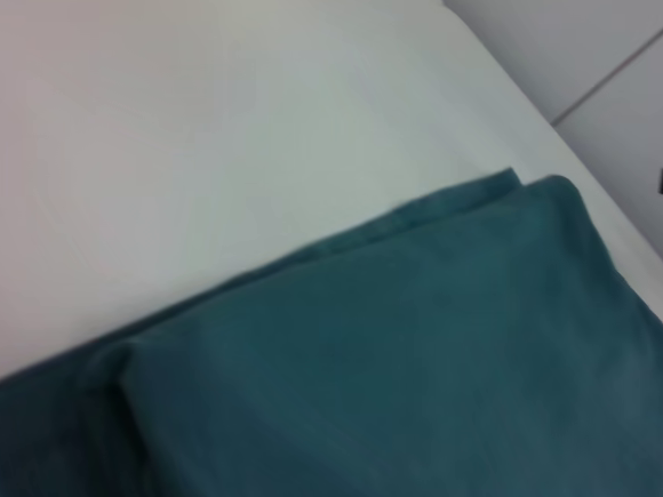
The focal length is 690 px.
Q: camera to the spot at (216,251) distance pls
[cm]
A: 30.2 cm.
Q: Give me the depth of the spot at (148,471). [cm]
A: 20.9 cm.
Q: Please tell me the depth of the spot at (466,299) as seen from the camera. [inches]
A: 16.4 in.
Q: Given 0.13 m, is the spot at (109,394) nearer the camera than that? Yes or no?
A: No.
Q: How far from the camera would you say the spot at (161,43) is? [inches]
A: 15.0 in.
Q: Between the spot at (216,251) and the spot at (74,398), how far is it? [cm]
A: 10.5 cm.
